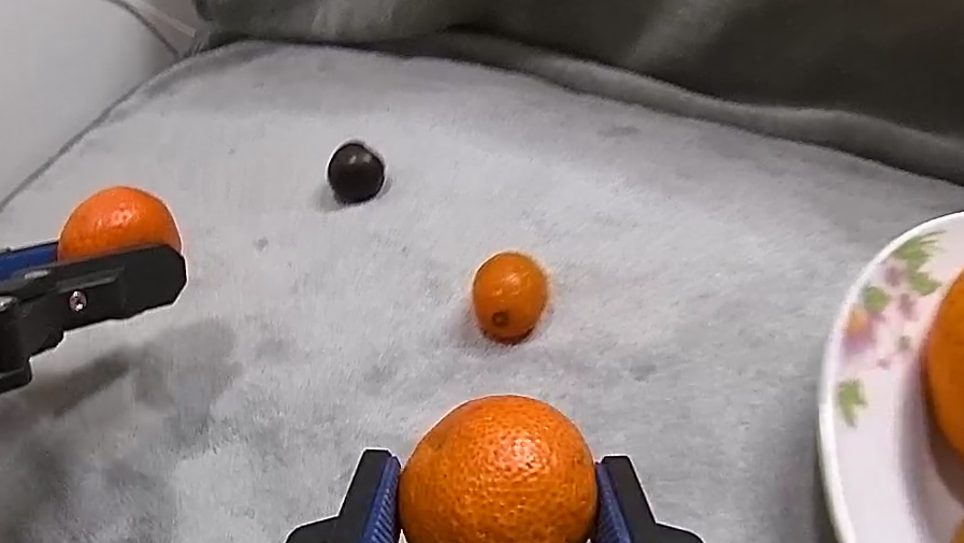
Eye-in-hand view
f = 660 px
Please tell me the depth of the dark round fruit as seen from the camera. (in centimeters) Number only.
26.1
Which is the closer of the two, the floral plate or the kumquat?
floral plate
What's the grasp width for the kumquat (centimeters)? Number only.
2.4
